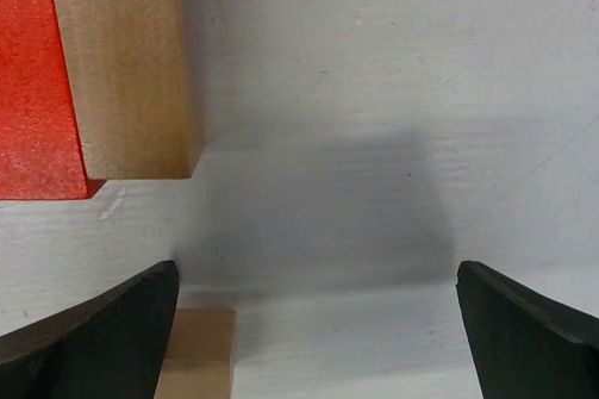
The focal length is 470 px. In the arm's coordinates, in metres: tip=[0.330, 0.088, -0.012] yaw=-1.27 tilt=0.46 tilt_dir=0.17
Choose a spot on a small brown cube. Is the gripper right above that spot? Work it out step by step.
Small brown cube: pixel (195, 363)
Spot straight below the gripper: (320, 255)
Error right in the picture ~ -0.038 m
Error up in the picture ~ -0.023 m
Picture right, in the arm's axes = (cos(yaw), sin(yaw)) = (cos(-1.27), sin(-1.27)) = (0.296, -0.955)
Picture up, in the arm's axes = (-sin(yaw), cos(yaw)) = (0.955, 0.296)
Move = error right * picture right + error up * picture up = -0.038 * (0.296, -0.955) + (-0.023) * (0.955, 0.296) = (-0.033, 0.029) m
New position = tip + move = (0.330, 0.088) + (-0.033, 0.029) = (0.297, 0.117) m
Distance to move = sqrt((-0.033)**2 + 0.029**2) = 0.044 m
Lined up (within 0.02 m)? 0.044 >= 0.02, so no
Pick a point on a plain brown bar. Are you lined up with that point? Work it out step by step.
Plain brown bar: pixel (119, 39)
Spot straight below the gripper: (320, 255)
Error right in the picture ~ -0.044 m
Error up in the picture ~ 0.069 m
Picture right, in the arm's axes = (cos(yaw), sin(yaw)) = (cos(-1.27), sin(-1.27)) = (0.296, -0.955)
Picture up, in the arm's axes = (-sin(yaw), cos(yaw)) = (0.955, 0.296)
Move = error right * picture right + error up * picture up = -0.044 * (0.296, -0.955) + 0.069 * (0.955, 0.296) = (0.053, 0.062) m
New position = tip + move = (0.330, 0.088) + (0.053, 0.062) = (0.383, 0.150) m
Distance to move = sqrt(0.053**2 + 0.062**2) = 0.082 m
Lined up (within 0.02 m)? 0.082 >= 0.02, so no
